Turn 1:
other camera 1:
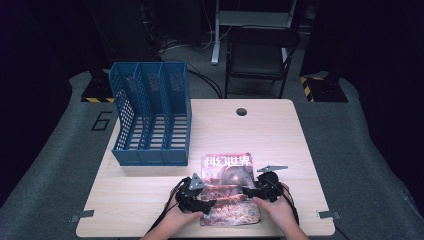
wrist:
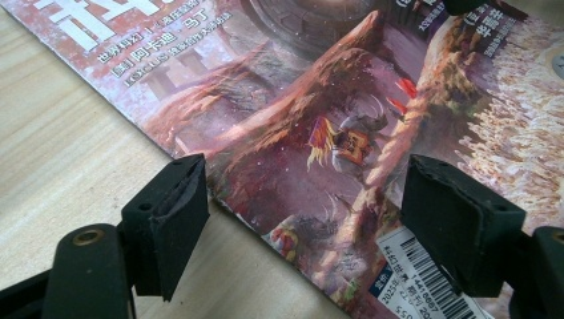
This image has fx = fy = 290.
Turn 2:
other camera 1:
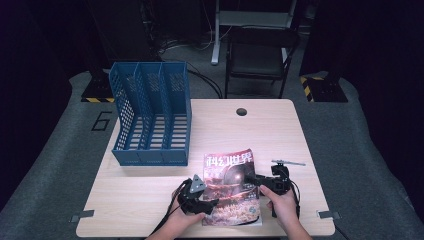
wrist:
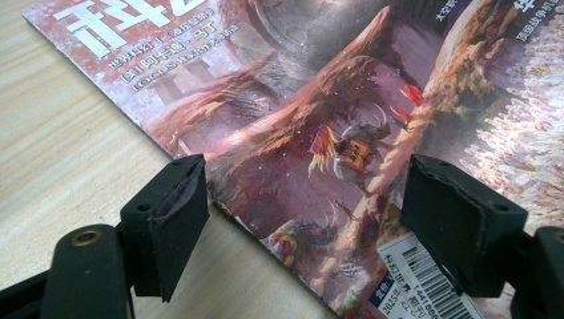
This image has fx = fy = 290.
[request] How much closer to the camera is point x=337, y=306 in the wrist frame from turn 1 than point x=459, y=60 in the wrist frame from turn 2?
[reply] 1.3 inches.
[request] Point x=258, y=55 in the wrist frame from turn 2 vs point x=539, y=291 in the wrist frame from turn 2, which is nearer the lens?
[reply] Point x=539, y=291 in the wrist frame from turn 2.
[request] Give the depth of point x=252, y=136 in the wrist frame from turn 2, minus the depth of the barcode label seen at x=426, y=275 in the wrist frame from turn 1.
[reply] 0.8 inches.
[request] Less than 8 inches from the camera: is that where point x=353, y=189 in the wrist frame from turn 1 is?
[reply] Yes.
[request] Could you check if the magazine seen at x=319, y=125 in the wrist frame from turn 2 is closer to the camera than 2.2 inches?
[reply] No.
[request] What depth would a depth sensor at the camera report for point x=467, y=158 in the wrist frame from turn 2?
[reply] 4.1 inches.
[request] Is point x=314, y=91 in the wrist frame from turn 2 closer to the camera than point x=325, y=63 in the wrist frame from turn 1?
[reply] Yes.
